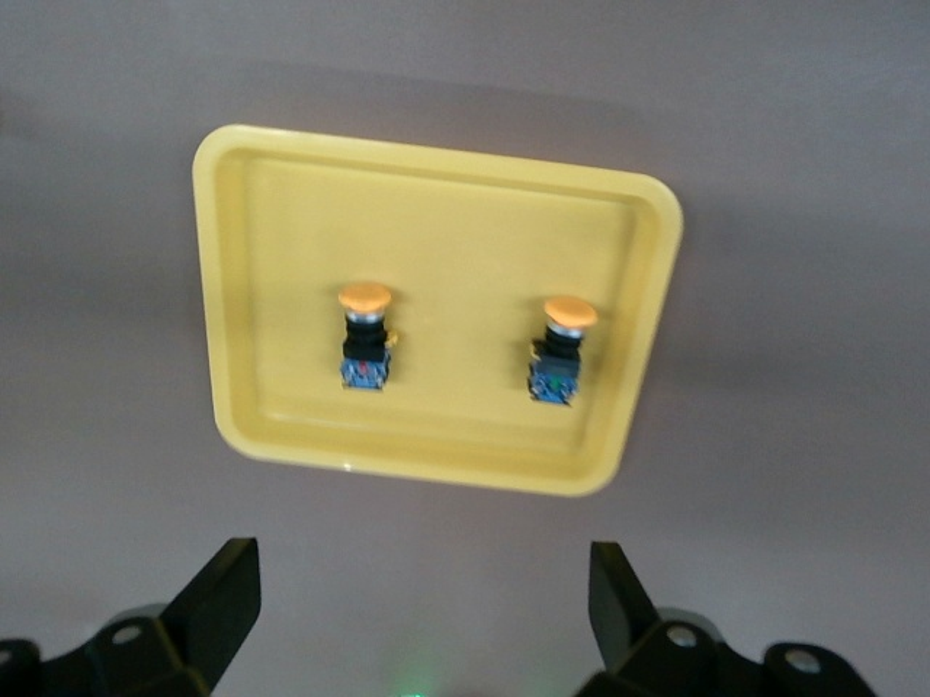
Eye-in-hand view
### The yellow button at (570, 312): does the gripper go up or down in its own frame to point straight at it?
Up.

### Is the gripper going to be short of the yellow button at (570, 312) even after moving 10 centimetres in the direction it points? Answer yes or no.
Yes.

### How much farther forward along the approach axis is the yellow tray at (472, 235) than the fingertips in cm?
26.8 centimetres.

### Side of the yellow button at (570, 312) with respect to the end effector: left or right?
Right.

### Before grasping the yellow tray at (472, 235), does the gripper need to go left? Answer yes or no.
No.

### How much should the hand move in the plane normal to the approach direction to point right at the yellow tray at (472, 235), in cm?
Right by 1.6 centimetres, up by 11.5 centimetres.

